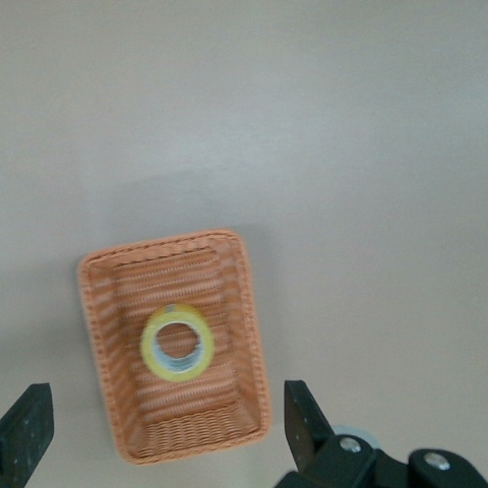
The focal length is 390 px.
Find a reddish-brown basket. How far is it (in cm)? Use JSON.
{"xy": [164, 421], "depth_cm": 65.7}
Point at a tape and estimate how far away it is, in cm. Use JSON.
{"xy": [170, 368], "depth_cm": 61.4}
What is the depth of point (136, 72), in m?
0.592
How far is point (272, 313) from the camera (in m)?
0.647
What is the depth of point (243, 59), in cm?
59.7
